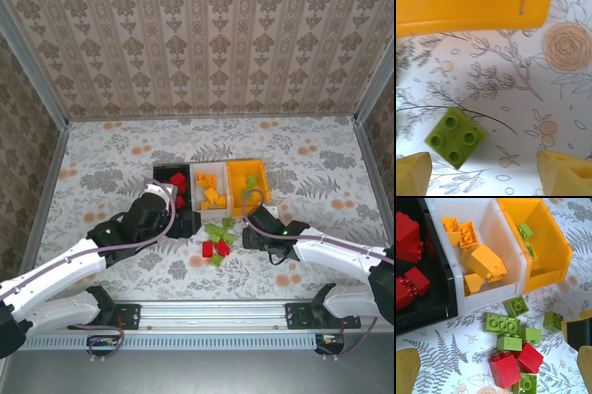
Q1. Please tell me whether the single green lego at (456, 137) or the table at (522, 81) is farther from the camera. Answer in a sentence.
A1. The farther one is the table.

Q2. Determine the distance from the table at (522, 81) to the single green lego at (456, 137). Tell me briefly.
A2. Somewhere around 6.5 cm.

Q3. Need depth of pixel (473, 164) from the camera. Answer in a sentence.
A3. The camera is 12.5 cm from pixel (473, 164).

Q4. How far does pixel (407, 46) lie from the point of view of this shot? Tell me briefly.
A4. 12.9 cm.

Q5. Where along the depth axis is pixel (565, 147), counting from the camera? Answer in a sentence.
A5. Pixel (565, 147) sits about 12.5 cm away.

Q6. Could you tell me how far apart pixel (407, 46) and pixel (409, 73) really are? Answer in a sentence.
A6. It comes to 2.3 cm.

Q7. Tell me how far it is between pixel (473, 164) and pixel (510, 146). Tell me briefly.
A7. Around 3.3 cm.

